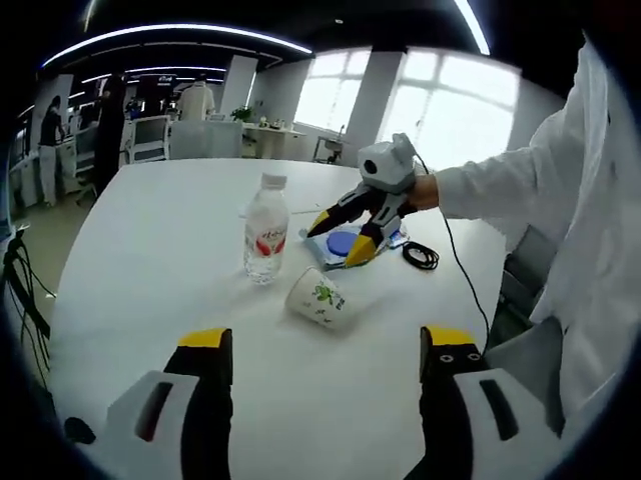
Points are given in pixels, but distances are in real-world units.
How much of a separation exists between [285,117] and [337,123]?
1768 mm

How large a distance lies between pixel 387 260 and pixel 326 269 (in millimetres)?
169

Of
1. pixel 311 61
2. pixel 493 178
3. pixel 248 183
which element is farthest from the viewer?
pixel 311 61

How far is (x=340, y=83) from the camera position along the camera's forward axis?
311.9 cm

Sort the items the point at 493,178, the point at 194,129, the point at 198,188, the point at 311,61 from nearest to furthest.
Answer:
the point at 493,178, the point at 198,188, the point at 194,129, the point at 311,61

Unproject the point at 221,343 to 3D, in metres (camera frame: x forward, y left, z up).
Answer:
(0.086, 0.052, -0.052)

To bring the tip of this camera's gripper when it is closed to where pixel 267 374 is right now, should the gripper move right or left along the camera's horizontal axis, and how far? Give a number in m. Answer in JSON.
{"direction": "left", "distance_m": 0.065}

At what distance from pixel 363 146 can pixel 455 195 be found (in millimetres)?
3018

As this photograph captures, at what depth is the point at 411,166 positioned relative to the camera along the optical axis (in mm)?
273

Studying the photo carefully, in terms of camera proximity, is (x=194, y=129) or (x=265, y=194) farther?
(x=194, y=129)

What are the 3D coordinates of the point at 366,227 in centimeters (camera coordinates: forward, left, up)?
(27.1, -5.1, 1.4)

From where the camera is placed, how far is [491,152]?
168.0cm

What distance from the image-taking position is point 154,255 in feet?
0.941

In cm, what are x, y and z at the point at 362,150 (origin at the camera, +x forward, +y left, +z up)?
(28.1, -5.0, 12.6)

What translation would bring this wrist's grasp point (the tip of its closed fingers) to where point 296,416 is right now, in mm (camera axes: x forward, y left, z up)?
(40, 29, -140)

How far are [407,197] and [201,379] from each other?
306 millimetres

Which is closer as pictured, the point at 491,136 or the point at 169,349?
the point at 169,349

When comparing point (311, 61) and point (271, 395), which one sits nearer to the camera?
point (271, 395)

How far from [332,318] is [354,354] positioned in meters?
0.060

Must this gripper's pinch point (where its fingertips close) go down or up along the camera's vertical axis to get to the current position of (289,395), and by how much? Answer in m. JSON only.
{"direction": "down", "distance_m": 0.125}

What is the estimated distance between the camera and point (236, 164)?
0.846 m

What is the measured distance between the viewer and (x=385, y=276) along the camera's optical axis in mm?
432

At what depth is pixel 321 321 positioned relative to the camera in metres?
0.275

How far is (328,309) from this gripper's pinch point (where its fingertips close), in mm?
154

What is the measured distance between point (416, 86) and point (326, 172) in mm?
2372

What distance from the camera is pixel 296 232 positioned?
487 mm

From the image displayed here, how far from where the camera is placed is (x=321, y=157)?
3.446 m
